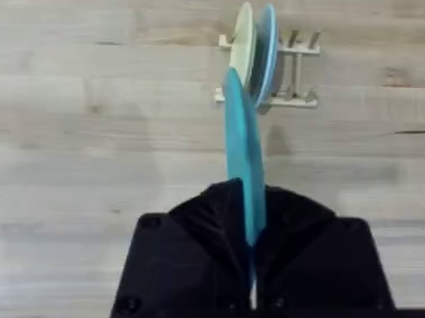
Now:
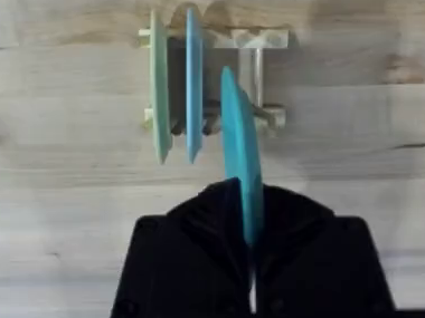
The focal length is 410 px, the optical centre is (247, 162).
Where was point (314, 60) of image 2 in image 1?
[336, 67]
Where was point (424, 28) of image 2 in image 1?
[408, 51]
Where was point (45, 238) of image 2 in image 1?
[112, 195]
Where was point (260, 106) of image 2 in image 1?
[297, 95]
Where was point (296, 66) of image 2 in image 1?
[323, 70]
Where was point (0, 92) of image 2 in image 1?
[107, 74]
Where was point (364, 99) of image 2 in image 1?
[370, 96]
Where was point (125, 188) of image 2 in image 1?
[188, 154]
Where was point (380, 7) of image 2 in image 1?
[378, 36]
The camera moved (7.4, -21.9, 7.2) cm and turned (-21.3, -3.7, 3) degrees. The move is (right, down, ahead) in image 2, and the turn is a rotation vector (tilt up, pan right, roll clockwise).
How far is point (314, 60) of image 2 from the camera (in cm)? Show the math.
Match in image 1: (336, 67)
Lens distortion: small
Without the rotation = (336, 67) rotated by (21.3, 3.7, -3) degrees = (373, -129)
Shift in y = -129 - 60 = -189 px
Pixels from centre = -129 - 162 = -291 px
Depth = (focal length · move down - pixels from centre · move ahead) / shift = (410 · (-21.9) - (-291) · 7.2) / (-189) = (-8979 - (-2095.2)) / (-189) = -6883.8 / (-189) = 36.4 cm
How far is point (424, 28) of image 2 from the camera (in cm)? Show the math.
Match in image 1: (408, 51)
Lens distortion: small
Without the rotation = (408, 51) rotated by (21.3, 3.7, -3) degrees = (465, -160)
Shift in y = -160 - 28 = -188 px
Pixels from centre = -160 - 162 = -322 px
Depth = (focal length · move down - pixels from centre · move ahead) / shift = (410 · (-21.9) - (-322) · 7.2) / (-188) = (-8979 - (-2318.4)) / (-188) = -6660.6 / (-188) = 35.4 cm
